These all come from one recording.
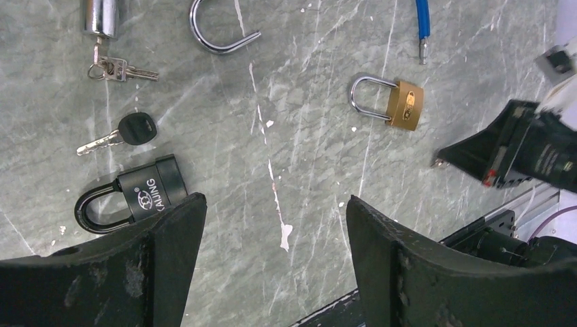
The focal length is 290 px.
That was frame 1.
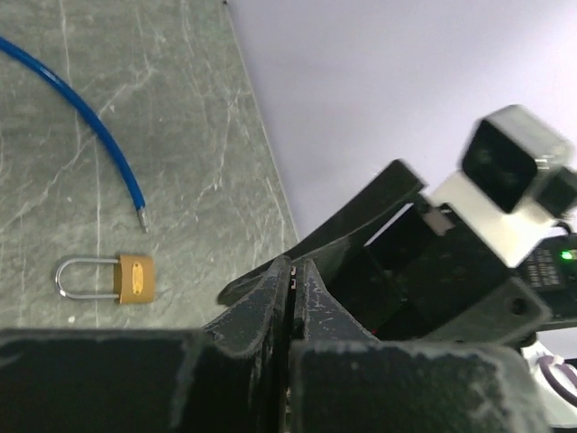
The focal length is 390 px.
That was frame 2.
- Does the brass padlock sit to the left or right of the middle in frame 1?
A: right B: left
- A
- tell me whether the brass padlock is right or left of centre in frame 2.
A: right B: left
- B
